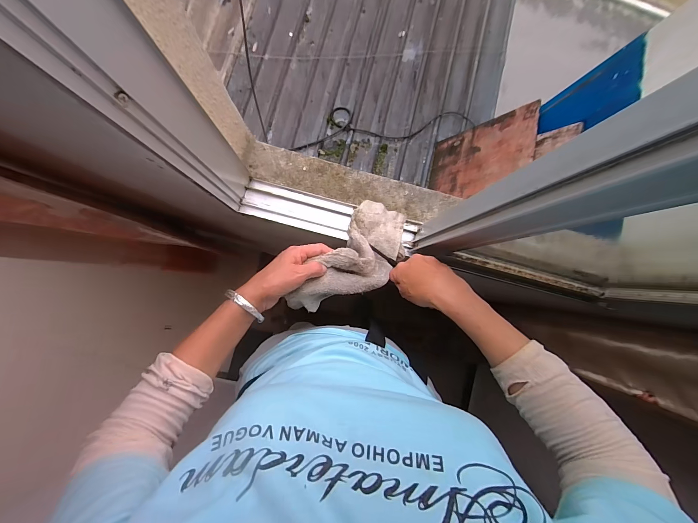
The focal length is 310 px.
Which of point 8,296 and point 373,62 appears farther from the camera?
point 373,62

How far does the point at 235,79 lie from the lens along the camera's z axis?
7.723 ft

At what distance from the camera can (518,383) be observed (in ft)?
1.011

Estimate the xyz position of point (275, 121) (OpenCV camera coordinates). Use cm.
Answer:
(-54.7, -104.8, 228.4)

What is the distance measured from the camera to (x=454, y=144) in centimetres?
215.0

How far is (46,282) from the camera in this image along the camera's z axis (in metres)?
1.434

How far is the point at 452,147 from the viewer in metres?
2.160

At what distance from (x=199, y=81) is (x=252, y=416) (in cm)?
36.4

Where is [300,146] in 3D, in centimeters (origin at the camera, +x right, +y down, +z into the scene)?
(-35.7, -85.4, 226.8)

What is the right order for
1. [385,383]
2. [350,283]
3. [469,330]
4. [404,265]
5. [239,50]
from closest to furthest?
[385,383]
[469,330]
[404,265]
[350,283]
[239,50]

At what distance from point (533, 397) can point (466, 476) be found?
153 millimetres

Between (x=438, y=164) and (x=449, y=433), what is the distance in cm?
228.3

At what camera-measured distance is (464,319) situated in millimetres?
340

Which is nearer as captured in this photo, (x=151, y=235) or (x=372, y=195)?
(x=372, y=195)

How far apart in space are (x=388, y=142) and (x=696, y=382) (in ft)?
7.016

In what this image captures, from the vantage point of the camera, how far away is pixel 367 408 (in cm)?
23.0

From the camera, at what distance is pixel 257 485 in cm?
17.8

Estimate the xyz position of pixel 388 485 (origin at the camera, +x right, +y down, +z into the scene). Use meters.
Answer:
(0.024, 0.134, 0.183)

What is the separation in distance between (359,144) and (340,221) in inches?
75.49

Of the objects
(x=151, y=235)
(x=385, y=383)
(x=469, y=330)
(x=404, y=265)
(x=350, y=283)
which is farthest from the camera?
(x=151, y=235)

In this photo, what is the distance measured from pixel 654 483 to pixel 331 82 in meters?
2.647

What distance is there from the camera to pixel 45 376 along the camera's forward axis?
4.901ft

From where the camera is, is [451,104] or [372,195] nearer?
[372,195]
